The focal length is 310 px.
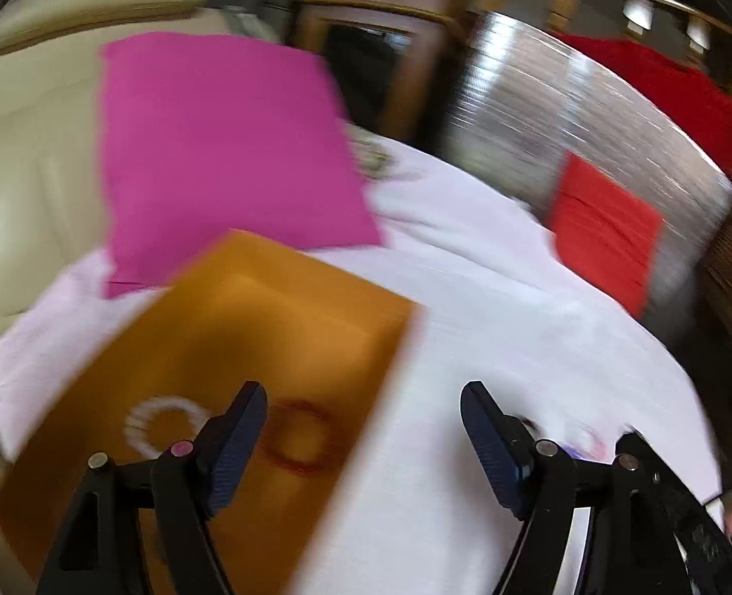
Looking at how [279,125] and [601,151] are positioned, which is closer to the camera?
[279,125]

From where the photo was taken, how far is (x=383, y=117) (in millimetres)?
765

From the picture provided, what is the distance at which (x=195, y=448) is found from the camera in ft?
0.226

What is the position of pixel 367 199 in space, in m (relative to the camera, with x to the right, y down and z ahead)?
(0.002, -0.142, 0.441)

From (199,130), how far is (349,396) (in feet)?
0.997

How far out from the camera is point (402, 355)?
0.226 meters

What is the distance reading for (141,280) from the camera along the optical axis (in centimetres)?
26.4

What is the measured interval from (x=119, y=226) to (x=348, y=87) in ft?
2.511

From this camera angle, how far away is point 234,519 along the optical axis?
154 mm

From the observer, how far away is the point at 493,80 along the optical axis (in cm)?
73.0

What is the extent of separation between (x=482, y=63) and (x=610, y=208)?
576 mm

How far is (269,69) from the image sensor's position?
0.320 meters

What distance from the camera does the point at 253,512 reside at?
6.40 inches

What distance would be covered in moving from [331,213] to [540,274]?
404mm

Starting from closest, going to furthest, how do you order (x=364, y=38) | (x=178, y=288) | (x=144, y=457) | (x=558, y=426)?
(x=144, y=457), (x=178, y=288), (x=558, y=426), (x=364, y=38)

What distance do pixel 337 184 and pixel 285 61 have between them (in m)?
0.209

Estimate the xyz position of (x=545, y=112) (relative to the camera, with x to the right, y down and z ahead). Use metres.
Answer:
(0.546, -0.563, 0.709)

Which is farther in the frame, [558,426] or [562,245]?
[562,245]

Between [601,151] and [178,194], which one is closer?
[178,194]

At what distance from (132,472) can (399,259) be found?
1.386 ft

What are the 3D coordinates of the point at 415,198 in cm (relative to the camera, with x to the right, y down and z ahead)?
(8.9, -17.7, 53.8)

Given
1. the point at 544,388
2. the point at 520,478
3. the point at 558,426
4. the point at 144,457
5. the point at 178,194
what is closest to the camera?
the point at 520,478

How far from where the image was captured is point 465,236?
0.528 meters
